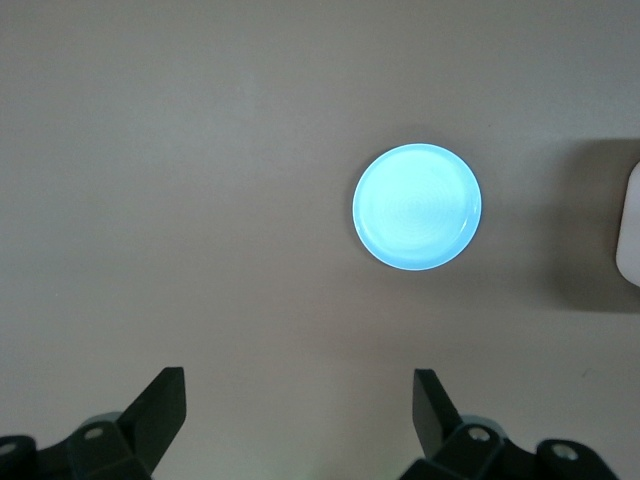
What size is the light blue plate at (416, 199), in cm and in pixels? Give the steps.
True span: about 18.5 cm
Opposite edges: (353, 207), (480, 207)
Span in the image = 480 - 353 = 127 px
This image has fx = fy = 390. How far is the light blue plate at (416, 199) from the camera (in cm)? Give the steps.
Depth = focal length * true span / span in the image = 390 * 18.5 / 127 = 56.8 cm
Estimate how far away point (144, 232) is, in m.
0.622
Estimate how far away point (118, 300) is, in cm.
64.8
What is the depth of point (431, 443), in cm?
12.7
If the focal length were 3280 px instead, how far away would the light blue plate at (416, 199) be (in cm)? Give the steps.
Depth = focal length * true span / span in the image = 3280 * 18.5 / 127 = 477.8 cm
